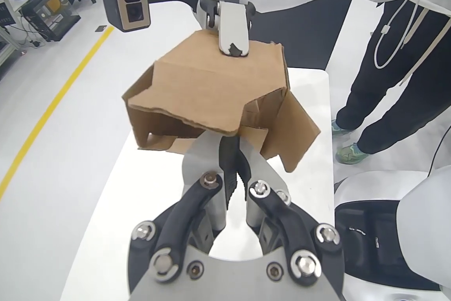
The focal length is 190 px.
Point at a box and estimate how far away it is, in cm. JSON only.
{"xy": [196, 89], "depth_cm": 10.4}
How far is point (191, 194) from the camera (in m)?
0.086
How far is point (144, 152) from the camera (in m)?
0.543
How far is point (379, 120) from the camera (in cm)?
87.8
